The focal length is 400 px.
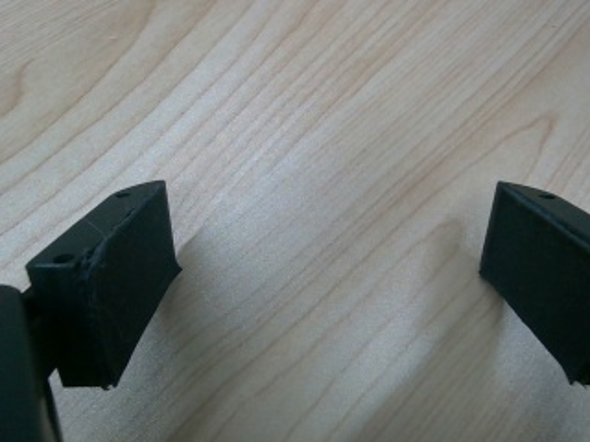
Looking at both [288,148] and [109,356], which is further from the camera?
[288,148]

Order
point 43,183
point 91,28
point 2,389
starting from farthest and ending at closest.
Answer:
point 91,28 → point 43,183 → point 2,389

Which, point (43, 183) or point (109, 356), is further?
point (43, 183)

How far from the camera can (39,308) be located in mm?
60

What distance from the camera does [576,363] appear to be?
0.067 meters

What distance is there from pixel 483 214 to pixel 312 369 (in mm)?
64

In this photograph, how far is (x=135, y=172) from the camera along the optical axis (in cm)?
11.7

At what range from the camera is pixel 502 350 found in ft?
0.316

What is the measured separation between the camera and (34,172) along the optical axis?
0.385ft

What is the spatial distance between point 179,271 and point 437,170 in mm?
78

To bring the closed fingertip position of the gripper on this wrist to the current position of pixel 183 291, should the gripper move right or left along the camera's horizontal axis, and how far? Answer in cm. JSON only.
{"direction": "left", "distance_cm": 4.1}

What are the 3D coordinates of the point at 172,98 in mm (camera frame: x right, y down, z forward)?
(-39, -39, 127)

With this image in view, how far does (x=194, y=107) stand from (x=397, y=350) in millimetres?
93

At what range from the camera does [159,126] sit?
0.405 ft

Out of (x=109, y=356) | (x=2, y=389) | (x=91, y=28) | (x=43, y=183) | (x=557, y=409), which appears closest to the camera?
(x=2, y=389)

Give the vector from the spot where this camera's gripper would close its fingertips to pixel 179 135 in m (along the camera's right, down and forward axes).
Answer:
(-0.048, -0.033, 0.010)

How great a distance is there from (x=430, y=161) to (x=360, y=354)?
6.0 cm

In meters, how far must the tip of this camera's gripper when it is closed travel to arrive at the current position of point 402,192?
0.023

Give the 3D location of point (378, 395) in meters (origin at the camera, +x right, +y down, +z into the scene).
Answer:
(0.020, 0.041, 0.093)

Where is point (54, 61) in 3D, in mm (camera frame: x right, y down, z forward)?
(-80, -53, 134)

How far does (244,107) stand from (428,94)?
0.195ft

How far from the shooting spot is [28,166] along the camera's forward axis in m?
0.118

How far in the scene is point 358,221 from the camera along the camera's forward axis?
110 mm

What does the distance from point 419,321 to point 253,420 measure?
0.152 ft

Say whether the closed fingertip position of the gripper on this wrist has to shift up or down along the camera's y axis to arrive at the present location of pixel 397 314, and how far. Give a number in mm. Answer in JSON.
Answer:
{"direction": "down", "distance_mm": 17}

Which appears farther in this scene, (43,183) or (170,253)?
(43,183)

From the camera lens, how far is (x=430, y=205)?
0.112 metres
